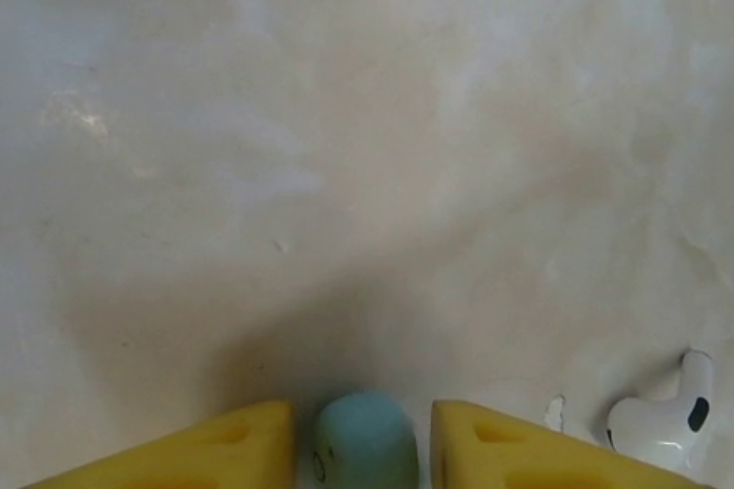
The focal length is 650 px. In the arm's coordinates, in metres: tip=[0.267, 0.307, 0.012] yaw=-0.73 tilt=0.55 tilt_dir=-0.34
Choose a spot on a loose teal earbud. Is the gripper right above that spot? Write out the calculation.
Loose teal earbud: at (363, 464)
Going straight down, the gripper lands at: (364, 432)
Offset right in the image ~ -0.003 m
Offset up in the image ~ 0.000 m
Image right, in the arm's axes = (cos(yaw), sin(yaw)) = (cos(-0.73), sin(-0.73)) = (0.745, -0.667)
Image up, in the arm's axes = (-sin(yaw), cos(yaw)) = (0.667, 0.745)
Move = offset right * image right + offset up * image up = -0.003 * (0.745, -0.667) + 0.000 * (0.667, 0.745) = (-0.002, 0.002) m
Target = tip + move = (0.267, 0.307) + (-0.002, 0.002) = (0.265, 0.309) m
Distance to move = sqrt((-0.002)**2 + 0.002**2) = 0.003 m
Lined up (within 0.02 m)? 0.003 < 0.02, so yes
